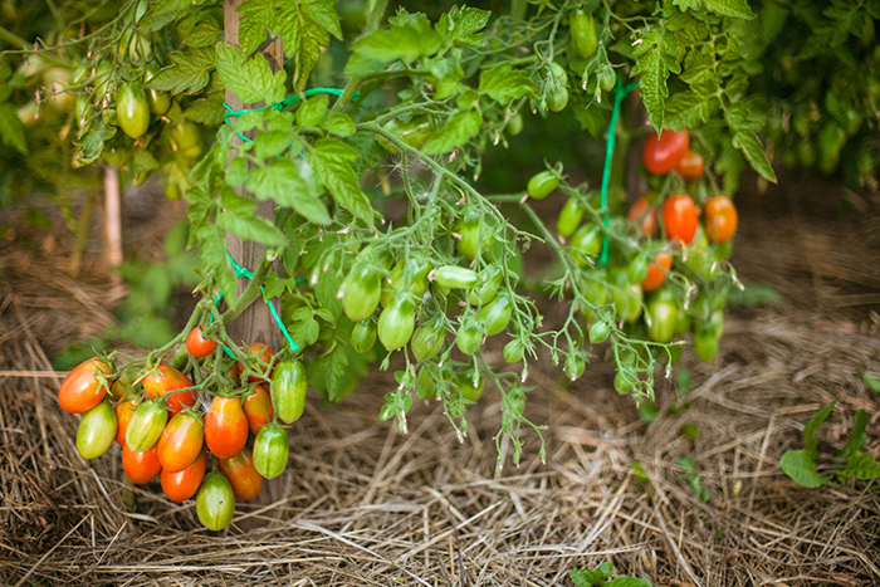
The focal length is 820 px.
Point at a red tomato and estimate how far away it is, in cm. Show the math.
Location: (225, 427)
Opposite edges: (225, 397), (225, 458)
Size in the image = 458 - 397 = 61 px
Actual size ≈ 5.3 cm
Depth = focal length * actual size / size in the image = 820 * 5.3 / 61 = 71.2 cm
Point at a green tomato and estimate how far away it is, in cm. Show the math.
Location: (288, 390)
Opposite edges: (288, 422), (289, 361)
Size in the image = sqrt((289 - 288)^2 + (422 - 361)^2) = 61 px
Actual size ≈ 5.3 cm
Depth = focal length * actual size / size in the image = 820 * 5.3 / 61 = 71.2 cm
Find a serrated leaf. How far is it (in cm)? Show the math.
Location: (400, 42)
Opposite edges: (352, 49), (439, 35)
Size in the image = sqrt((439 - 352)^2 + (49 - 35)^2) = 88 px
Actual size ≈ 6.4 cm
Depth = focal length * actual size / size in the image = 820 * 6.4 / 88 = 59.6 cm
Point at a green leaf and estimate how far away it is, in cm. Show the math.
Location: (340, 176)
Opposite edges: (318, 140), (370, 226)
Size in the image = sqrt((370 - 318)^2 + (226 - 140)^2) = 100 px
Actual size ≈ 7.7 cm
Depth = focal length * actual size / size in the image = 820 * 7.7 / 100 = 63.1 cm
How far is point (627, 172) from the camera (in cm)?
111.6
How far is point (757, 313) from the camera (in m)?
1.270
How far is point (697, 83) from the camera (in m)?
0.787
